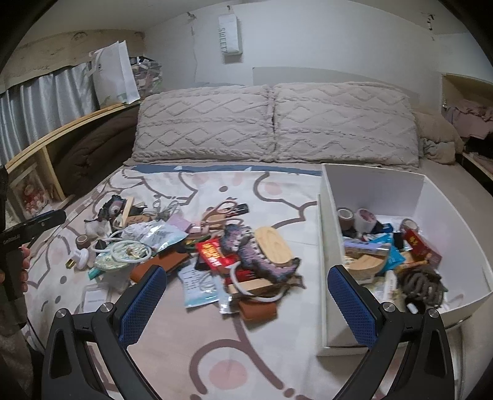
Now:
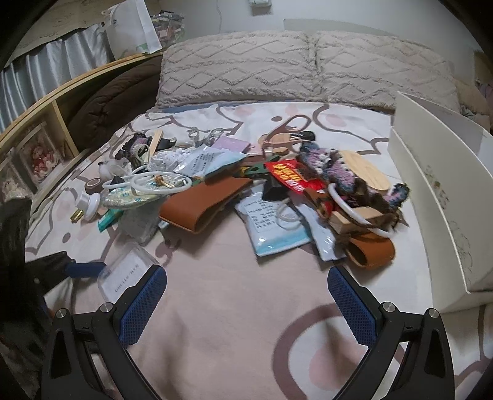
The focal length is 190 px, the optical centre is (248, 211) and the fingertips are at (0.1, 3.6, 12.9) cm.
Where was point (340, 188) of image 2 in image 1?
[244, 265]
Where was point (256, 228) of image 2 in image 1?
[186, 290]
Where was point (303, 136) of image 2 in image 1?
[238, 210]
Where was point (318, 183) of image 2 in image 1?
[232, 258]
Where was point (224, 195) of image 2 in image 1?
[169, 267]
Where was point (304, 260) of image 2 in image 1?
[214, 312]
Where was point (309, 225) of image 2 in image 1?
[217, 290]
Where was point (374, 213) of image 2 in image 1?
[264, 284]
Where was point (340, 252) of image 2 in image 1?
[235, 309]
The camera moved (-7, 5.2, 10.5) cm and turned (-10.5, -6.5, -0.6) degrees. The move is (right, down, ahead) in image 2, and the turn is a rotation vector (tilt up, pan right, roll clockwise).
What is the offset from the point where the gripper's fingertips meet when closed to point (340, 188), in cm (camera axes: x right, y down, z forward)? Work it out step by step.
Same point in image 1: (244, 265)
Lens distortion: too large to triangulate
Depth: about 17.8 cm
Right of the camera: about 9.5 cm
Down from the camera: about -2.4 cm
Offset = (right, down, depth) - fingertips = (9.5, -2.4, 17.8) - (0.1, 3.6, 12.9) = (9.4, -6.0, 4.9) cm
Is that point where the fingertips would close? no
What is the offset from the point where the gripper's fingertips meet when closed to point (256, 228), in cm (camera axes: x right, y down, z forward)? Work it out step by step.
Same point in image 1: (186, 290)
Lens distortion: too large to triangulate
Depth: about 17.9 cm
Right of the camera = (x - centre x) * depth / focal length = (256 - 248) * 17.9 / 190 = 0.8 cm
Down from the camera = (y - centre y) * depth / focal length = (228 - 211) * 17.9 / 190 = 1.6 cm
Offset = (right, down, depth) - fingertips = (0.8, 1.6, 17.9) - (0.1, 3.6, 12.9) = (0.7, -2.0, 5.0) cm
Is that point where the fingertips would close? no
